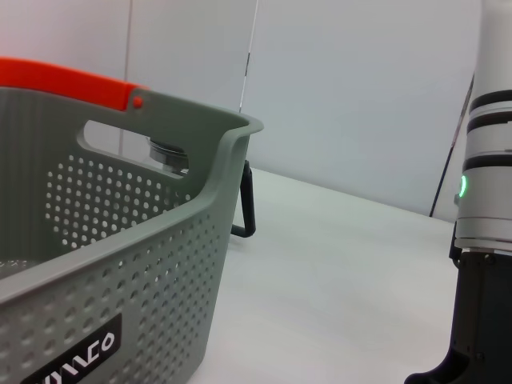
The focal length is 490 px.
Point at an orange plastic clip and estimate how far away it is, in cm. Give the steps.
Pixel: (72, 79)
Edge pixels: (65, 96), (70, 68)
Span in pixels = sqrt((70 - 65)**2 + (96 - 68)**2) = 28 px
Physical span ~ 2.4 cm
Depth = focal length * physical span / span in pixels = 490 * 2.4 / 28 = 42.0 cm
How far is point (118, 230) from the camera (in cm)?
42.7
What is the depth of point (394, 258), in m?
0.650
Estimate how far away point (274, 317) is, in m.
0.464
